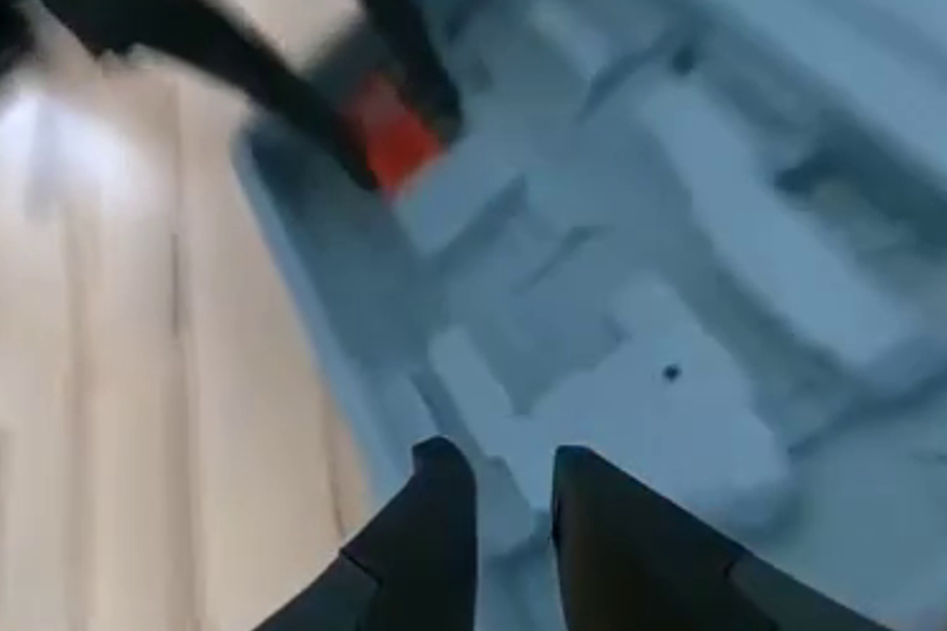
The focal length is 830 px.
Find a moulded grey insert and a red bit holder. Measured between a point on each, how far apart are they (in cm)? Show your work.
Moulded grey insert: pixel (507, 304), depth ≈ 18.9 cm
Red bit holder: pixel (400, 141), depth ≈ 21.8 cm
Difference across the image ≈ 5.1 cm
Depth difference = 21.8 − 18.9 = 2.9 cm
Straight-line distance = √(difference across the image² + depth difference²) = √(5.1² + 2.9²) = 5.9 cm
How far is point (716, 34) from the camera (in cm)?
18.8
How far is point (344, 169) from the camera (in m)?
0.224
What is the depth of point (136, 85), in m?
0.342
